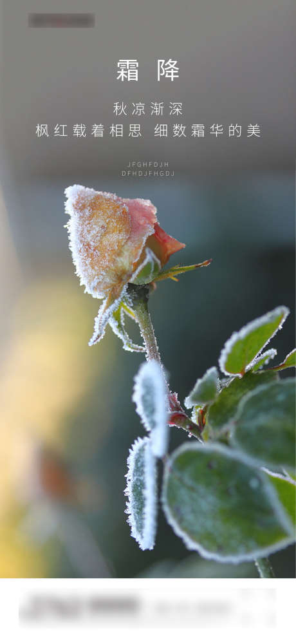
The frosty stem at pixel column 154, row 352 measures 3 mm across.
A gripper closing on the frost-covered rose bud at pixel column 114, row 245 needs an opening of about 29 mm.
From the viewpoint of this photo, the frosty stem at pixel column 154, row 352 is 208 mm away.
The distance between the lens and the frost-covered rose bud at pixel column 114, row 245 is 215 mm.
